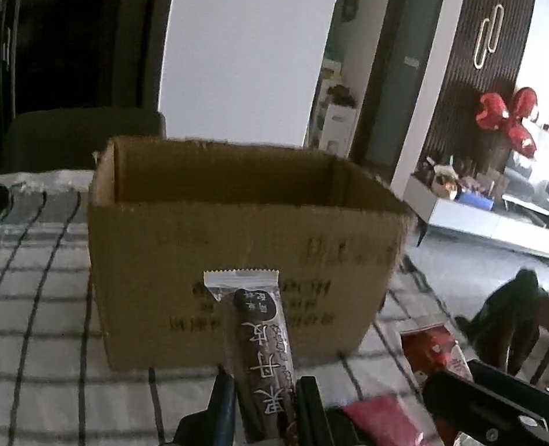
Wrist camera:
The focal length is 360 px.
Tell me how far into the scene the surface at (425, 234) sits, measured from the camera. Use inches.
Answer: 90.6 inches.
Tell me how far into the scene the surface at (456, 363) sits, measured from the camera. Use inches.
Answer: 5.1 inches.
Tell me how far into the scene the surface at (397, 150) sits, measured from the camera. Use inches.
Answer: 109.4 inches.
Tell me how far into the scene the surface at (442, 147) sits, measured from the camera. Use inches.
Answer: 93.8 inches.
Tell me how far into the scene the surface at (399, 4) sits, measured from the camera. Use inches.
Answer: 110.3 inches.
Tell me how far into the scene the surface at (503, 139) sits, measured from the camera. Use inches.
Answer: 86.0 inches.
